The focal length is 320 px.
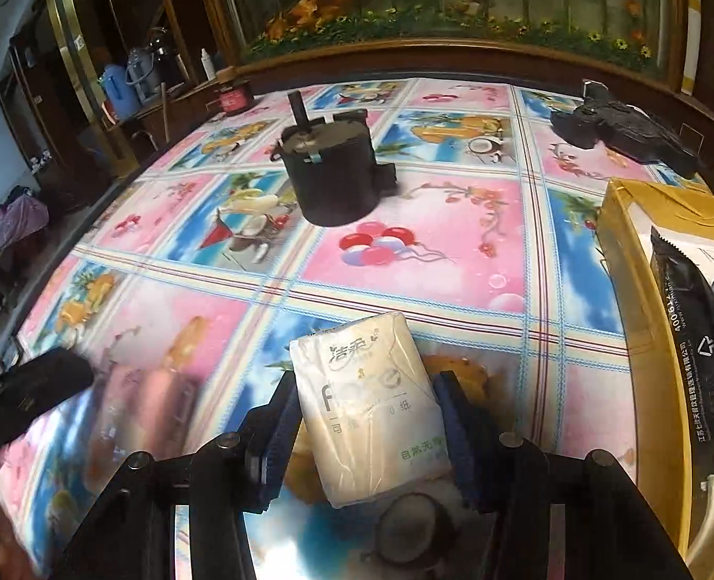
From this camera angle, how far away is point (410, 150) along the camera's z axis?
0.24m

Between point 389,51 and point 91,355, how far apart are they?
44.50 inches

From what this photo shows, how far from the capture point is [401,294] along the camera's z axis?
0.15 m

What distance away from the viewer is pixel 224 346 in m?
0.14

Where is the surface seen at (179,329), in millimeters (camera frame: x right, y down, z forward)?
(-93, 20, 153)

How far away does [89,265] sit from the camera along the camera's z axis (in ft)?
0.74

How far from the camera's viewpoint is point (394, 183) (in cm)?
20.0

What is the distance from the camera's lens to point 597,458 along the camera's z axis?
58 mm

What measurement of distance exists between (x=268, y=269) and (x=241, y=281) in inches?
0.65

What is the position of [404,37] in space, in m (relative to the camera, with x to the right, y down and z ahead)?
(0.154, -0.872, 0.873)

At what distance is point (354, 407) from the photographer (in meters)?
0.10

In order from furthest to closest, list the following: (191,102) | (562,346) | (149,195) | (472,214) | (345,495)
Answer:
(191,102) → (149,195) → (472,214) → (562,346) → (345,495)

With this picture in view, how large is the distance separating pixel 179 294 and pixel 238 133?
0.29 metres

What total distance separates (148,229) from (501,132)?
32.4 cm

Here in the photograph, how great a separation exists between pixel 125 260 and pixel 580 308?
0.30 metres

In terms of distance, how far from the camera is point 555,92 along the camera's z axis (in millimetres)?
365

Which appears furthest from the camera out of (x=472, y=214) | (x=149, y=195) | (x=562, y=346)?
(x=149, y=195)

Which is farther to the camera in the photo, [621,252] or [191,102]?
[191,102]

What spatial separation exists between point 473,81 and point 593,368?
18.72 inches

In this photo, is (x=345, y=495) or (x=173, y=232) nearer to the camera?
(x=345, y=495)

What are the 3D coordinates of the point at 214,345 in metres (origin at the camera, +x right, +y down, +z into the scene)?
(-0.067, 0.026, 0.143)

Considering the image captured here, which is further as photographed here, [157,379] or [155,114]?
[155,114]

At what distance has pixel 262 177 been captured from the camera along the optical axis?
0.26 m
